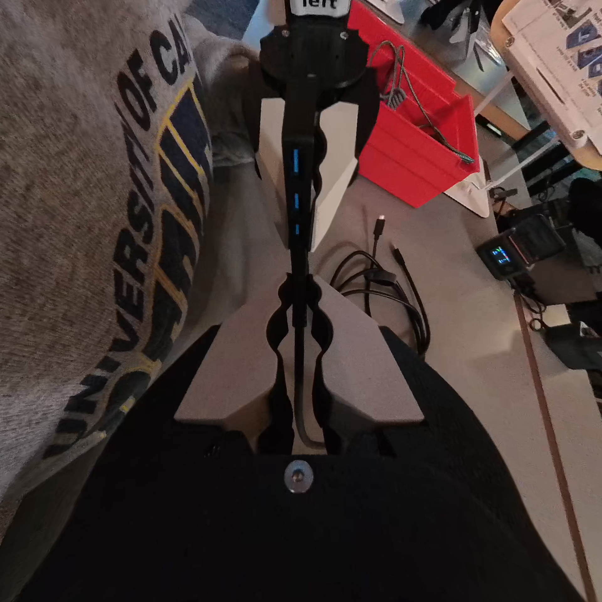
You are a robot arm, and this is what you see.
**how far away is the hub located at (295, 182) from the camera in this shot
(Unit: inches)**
3.7in

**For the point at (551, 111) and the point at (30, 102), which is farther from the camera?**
the point at (551, 111)

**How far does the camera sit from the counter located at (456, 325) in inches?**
14.9in

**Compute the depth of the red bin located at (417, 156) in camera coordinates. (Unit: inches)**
13.9in

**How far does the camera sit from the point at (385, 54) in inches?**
16.3in

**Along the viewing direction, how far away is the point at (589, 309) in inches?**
60.1in

